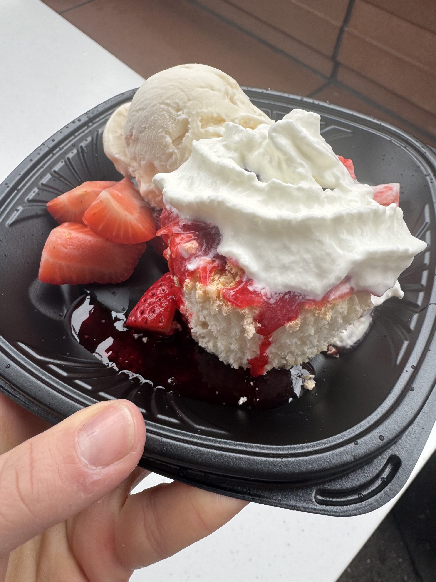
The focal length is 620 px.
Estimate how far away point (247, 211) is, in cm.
15.0
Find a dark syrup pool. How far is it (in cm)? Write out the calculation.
Pixel: (179, 361)
Opposite edges: (71, 323), (298, 396)
Span in the image = sqrt((298 - 71)**2 + (396 - 323)**2) = 238 px
Actual span ~ 6.7 cm
Depth = focal length * actual span / span in the image = 620 * 6.7 / 238 = 17.5 cm
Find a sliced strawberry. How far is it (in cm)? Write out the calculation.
Pixel: (85, 257)
Opposite edges: (42, 255), (138, 259)
Span in the image = sqrt((138 - 42)**2 + (259 - 255)**2) = 96 px
Actual span ~ 2.9 cm
Depth = focal length * actual span / span in the image = 620 * 2.9 / 96 = 18.7 cm
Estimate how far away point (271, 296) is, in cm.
15.0
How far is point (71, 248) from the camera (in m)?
0.187
